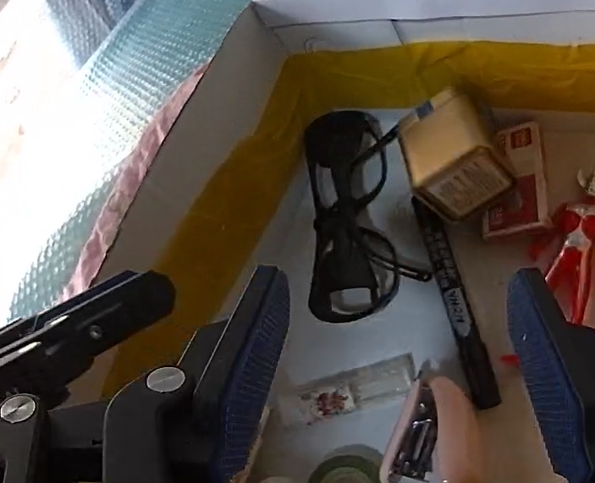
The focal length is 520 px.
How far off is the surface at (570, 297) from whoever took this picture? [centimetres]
The depth of the surface at (570, 297) is 24 centimeters.
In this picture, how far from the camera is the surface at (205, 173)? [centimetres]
The distance between the camera and the surface at (205, 173) comes out to 30 centimeters.
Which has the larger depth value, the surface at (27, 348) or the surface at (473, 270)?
Depth comparison of the surface at (27, 348) and the surface at (473, 270): the farther is the surface at (473, 270).
